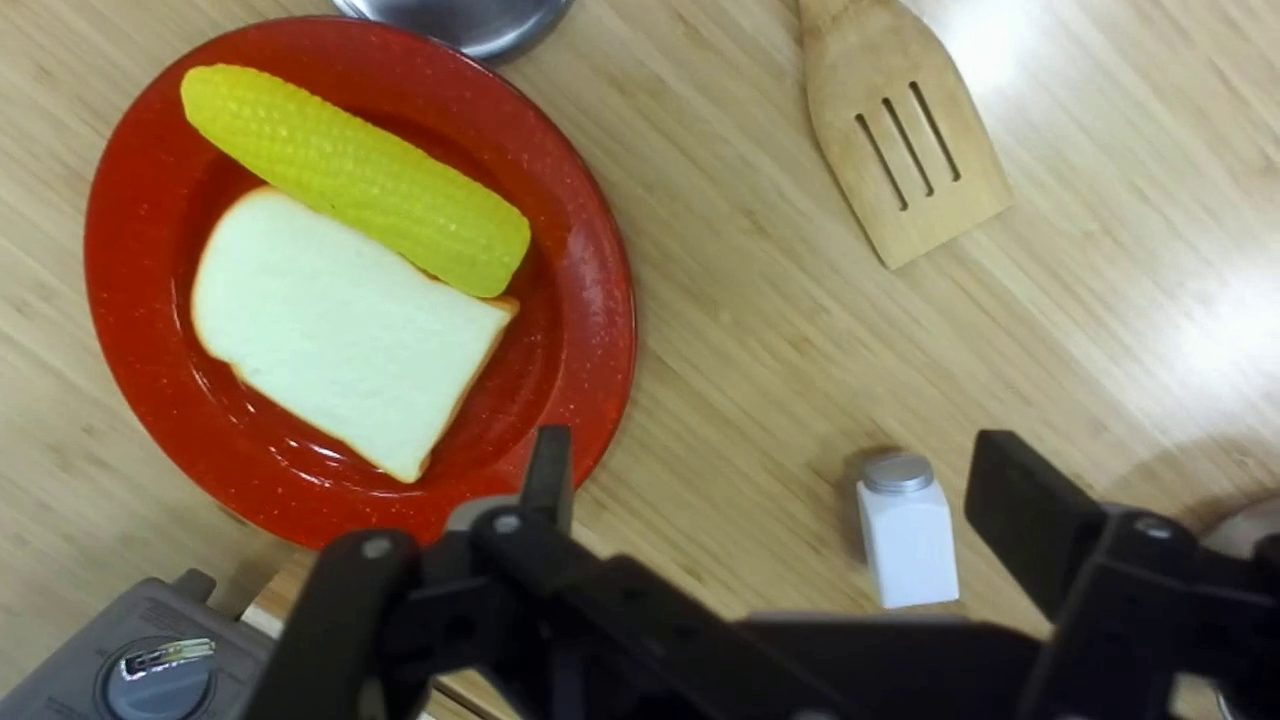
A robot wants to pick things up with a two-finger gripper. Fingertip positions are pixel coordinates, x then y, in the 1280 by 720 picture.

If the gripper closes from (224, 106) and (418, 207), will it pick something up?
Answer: No

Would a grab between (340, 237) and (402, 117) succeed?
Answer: Yes

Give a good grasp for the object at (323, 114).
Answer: [[336, 243], [403, 107]]

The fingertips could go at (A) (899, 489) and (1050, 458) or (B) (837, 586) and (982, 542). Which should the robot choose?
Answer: B

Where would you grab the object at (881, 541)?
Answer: [[837, 522], [959, 504]]

